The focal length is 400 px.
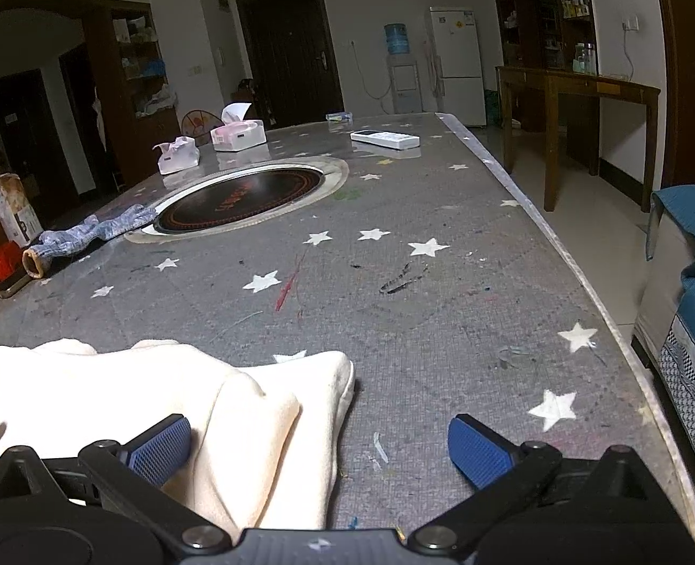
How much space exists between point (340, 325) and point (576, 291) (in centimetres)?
15.3

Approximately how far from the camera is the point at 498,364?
18.2 centimetres

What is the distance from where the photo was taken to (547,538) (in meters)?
0.047

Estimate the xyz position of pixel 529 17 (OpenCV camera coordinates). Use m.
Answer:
(1.940, -2.825, 3.173)

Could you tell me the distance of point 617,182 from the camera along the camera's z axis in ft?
7.290

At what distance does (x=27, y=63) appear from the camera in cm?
296.0

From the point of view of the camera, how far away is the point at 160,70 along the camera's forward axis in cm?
345.6

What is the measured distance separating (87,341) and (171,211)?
310 millimetres

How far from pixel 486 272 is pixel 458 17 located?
14.669ft

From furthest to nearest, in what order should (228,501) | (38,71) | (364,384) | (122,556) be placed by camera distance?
(38,71) > (364,384) > (228,501) > (122,556)

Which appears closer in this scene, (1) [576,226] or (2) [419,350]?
(2) [419,350]

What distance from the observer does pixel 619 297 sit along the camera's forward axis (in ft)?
4.166

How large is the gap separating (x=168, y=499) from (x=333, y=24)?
16.368 feet

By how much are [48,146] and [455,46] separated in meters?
4.702

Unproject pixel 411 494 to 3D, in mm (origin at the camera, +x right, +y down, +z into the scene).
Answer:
(25, 77, 131)

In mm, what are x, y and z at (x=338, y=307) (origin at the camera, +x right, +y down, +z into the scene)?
(-5, 15, 242)

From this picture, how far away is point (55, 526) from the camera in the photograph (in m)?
0.042

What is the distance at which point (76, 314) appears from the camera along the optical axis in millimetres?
287

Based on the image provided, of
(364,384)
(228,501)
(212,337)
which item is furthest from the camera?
(212,337)

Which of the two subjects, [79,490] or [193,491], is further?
[193,491]

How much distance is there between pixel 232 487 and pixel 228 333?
12.2cm

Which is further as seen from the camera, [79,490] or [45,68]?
[45,68]

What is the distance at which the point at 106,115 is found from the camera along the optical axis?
3105 millimetres
